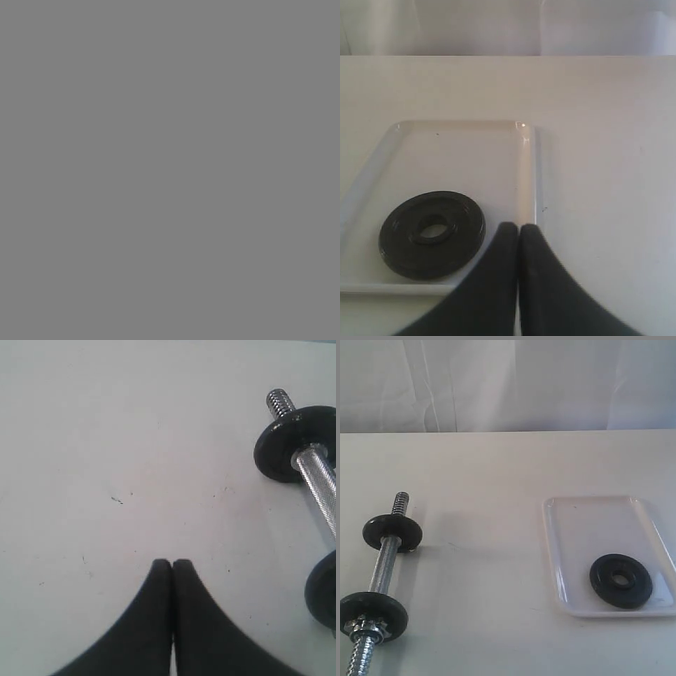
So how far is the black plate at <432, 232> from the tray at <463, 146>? 14.5 centimetres
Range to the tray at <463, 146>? 45.3 centimetres
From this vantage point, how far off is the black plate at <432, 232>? 33.9 centimetres
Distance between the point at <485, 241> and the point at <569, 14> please 48.7 centimetres
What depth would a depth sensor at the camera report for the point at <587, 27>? 65.2 centimetres
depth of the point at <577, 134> 46.1 centimetres
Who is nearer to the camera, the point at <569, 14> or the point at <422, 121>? the point at <422, 121>
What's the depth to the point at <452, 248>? 31.3 centimetres
